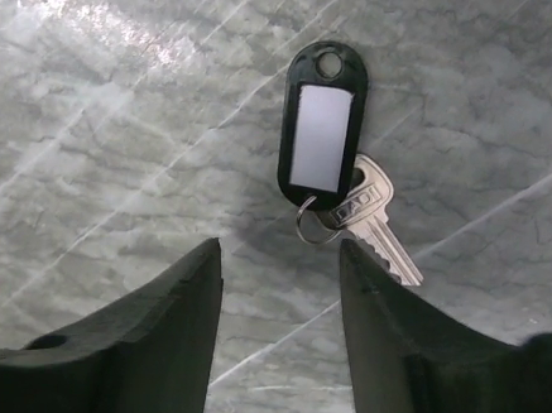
Is the point at (234,155) more in the foreground than the point at (522,14)? Answer yes or no. No.
How long would a straight line from the point at (522,14) to the point at (322,382) be, in mm? Digits only. 146
what depth is the point at (173,298) at
Give it in mm. Digits only. 98
